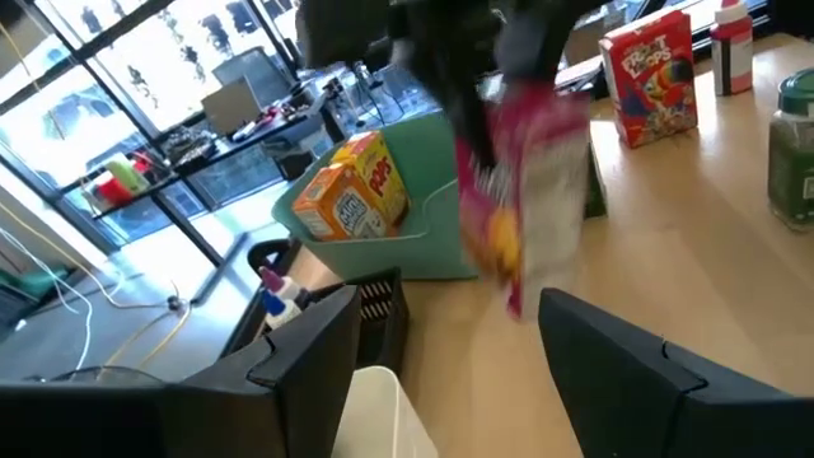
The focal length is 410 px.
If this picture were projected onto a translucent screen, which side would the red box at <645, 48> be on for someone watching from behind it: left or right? left
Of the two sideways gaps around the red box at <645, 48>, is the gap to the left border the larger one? yes
